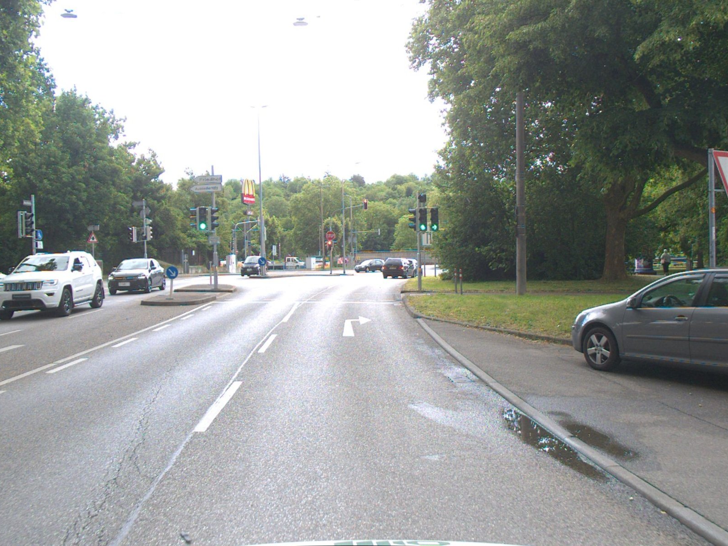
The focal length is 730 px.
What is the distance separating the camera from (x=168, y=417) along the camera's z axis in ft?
24.5

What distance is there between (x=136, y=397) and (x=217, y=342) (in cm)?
562

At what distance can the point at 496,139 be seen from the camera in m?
30.6

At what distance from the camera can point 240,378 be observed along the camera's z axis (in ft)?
33.0

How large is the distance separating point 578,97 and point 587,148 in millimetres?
1592

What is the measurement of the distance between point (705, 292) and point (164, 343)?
9.38 m

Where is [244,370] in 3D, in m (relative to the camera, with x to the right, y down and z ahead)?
(-1.75, 1.36, 10.71)

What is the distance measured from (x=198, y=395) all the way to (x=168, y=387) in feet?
2.49

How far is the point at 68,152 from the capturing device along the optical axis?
61.6 m

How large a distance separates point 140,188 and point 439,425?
201ft

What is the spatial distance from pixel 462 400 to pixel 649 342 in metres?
3.03

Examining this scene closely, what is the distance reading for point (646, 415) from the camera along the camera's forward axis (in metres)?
7.56

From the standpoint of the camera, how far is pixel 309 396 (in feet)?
28.8

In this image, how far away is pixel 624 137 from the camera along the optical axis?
16586 millimetres

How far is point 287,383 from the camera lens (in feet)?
31.9

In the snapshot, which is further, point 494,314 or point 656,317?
point 494,314

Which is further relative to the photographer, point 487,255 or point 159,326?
point 487,255

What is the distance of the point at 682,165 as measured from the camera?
18.7 metres

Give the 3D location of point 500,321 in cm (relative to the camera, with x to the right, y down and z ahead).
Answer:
(298, 101, 1611)

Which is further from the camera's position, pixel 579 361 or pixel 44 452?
pixel 579 361

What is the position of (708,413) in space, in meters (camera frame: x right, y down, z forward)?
(3.61, 1.40, 7.74)

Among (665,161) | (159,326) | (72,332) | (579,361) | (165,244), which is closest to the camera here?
(579,361)

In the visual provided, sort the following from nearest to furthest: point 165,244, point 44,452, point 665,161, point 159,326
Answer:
1. point 44,452
2. point 159,326
3. point 665,161
4. point 165,244
